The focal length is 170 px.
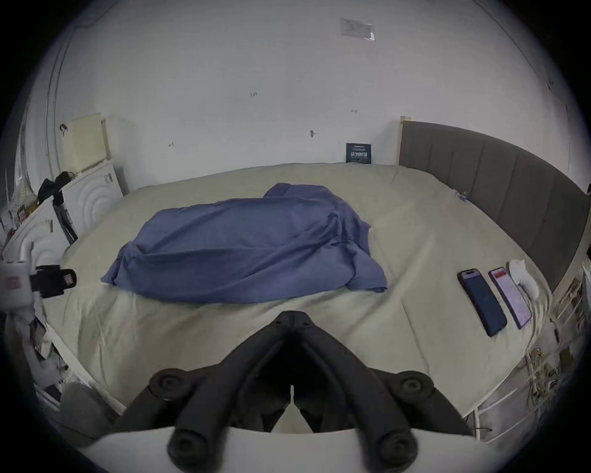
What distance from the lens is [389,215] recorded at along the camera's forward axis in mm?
414

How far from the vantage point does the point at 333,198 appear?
47.6cm

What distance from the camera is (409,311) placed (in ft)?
0.694

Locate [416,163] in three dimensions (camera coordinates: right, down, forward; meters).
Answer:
(0.666, -0.405, 0.759)

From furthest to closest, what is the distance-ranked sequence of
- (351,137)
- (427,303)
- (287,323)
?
(351,137) > (427,303) > (287,323)

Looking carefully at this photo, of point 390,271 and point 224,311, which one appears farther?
point 390,271

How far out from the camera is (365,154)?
1024 millimetres

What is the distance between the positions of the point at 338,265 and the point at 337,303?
59 millimetres

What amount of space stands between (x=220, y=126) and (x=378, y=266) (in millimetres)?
1150

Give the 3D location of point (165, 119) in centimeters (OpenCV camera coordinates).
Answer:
(-90.5, -81.3, 80.4)

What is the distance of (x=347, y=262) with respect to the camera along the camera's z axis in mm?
272

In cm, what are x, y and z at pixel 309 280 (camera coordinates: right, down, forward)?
(2.0, 6.5, 25.7)

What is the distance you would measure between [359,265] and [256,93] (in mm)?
1096

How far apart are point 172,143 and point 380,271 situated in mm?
1393

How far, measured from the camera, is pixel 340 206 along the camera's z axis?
0.428 m

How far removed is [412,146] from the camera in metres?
0.772

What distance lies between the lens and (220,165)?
3.414 feet

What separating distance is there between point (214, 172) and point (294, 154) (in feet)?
1.831

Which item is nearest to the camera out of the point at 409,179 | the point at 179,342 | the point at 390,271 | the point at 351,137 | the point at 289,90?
the point at 179,342

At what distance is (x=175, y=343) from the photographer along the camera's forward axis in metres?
0.181

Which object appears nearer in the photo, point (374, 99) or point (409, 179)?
point (409, 179)

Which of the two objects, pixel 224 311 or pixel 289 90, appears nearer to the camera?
pixel 224 311

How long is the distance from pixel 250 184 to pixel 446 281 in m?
0.723
